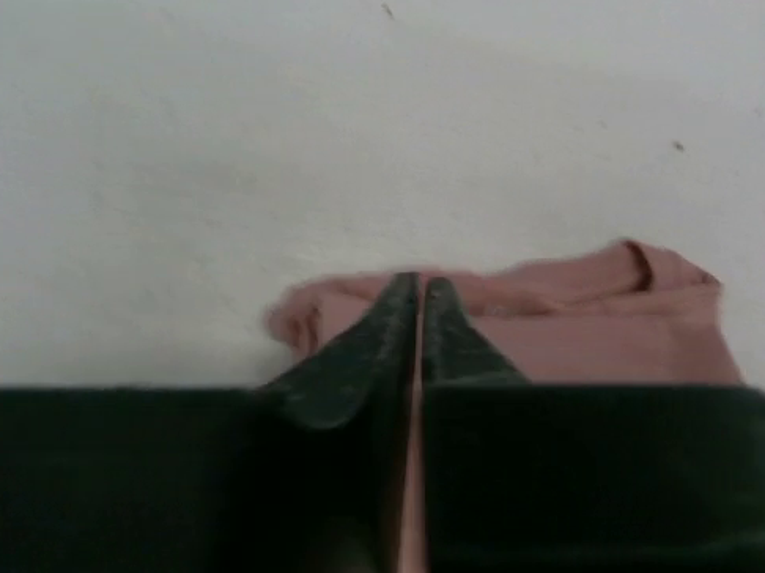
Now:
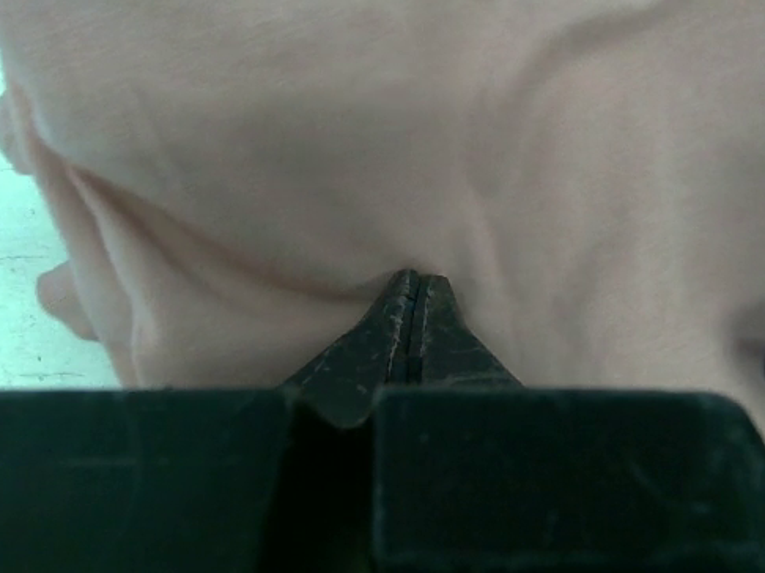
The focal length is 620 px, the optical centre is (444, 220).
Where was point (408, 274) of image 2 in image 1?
moved
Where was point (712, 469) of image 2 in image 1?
on the gripper
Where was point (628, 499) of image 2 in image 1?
on the gripper
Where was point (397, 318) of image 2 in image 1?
on the gripper
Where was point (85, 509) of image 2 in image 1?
on the gripper
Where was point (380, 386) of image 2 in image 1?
on the gripper
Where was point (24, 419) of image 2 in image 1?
on the gripper
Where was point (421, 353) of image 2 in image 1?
on the gripper
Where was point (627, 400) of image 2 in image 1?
on the gripper
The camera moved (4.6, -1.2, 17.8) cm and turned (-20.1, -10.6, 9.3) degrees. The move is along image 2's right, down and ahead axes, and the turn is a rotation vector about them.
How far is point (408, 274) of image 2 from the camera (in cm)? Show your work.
Same point in image 1: it moved, so can't triangulate
Depth ≈ 14.0 cm
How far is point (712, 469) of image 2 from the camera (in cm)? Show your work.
Same point in image 1: it moves with the camera, so can't triangulate
Depth ≈ 3.2 cm
